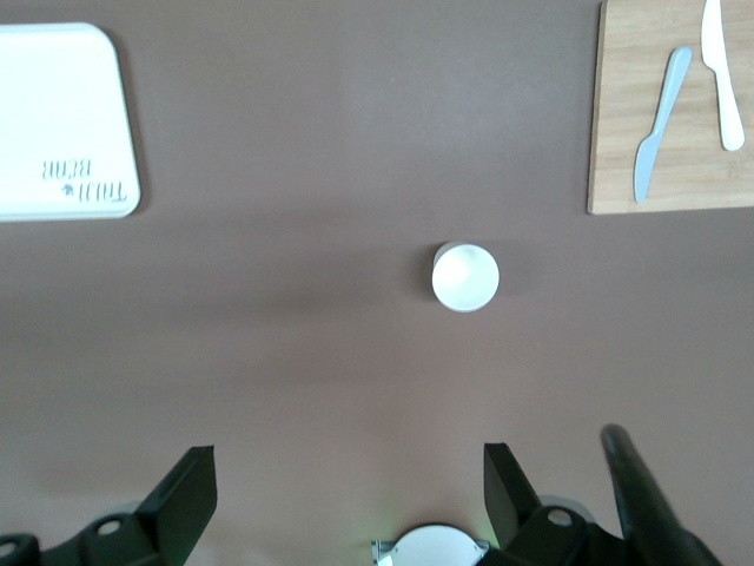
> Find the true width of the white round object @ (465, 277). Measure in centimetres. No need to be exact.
8
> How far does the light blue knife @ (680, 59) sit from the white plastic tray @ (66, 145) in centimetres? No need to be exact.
74
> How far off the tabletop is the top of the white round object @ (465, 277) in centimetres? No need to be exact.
6
